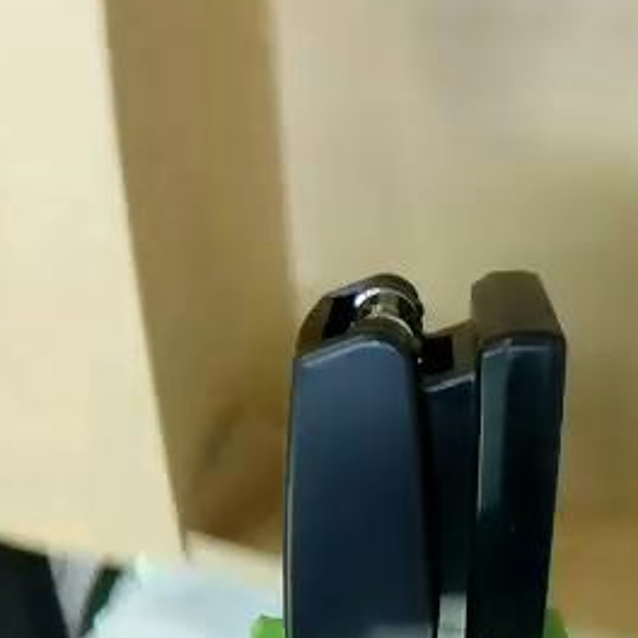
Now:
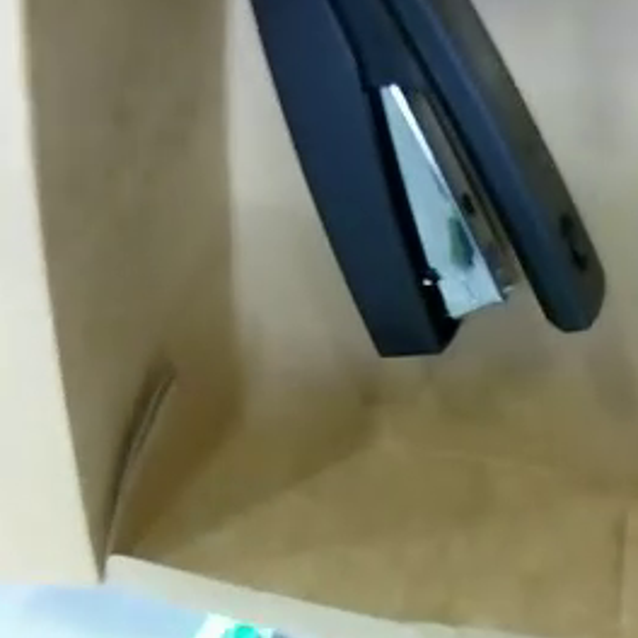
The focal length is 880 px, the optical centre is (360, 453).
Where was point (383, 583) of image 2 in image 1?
hidden
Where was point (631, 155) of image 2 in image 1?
[583, 255]
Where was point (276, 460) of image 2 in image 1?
hidden
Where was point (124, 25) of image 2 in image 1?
[205, 173]
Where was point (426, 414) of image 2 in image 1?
hidden
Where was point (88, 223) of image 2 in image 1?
[181, 311]
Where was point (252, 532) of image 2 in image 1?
hidden
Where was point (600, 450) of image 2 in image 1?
[579, 486]
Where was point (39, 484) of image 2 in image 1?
[145, 489]
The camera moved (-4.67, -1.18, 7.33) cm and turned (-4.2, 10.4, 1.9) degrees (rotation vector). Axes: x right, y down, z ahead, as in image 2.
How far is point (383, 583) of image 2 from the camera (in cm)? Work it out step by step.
In image 1: hidden, so can't triangulate
Estimated depth: about 19.9 cm
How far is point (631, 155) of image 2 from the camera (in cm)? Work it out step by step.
In image 1: (583, 255)
Lens distortion: too large to triangulate
Estimated depth: about 19.8 cm
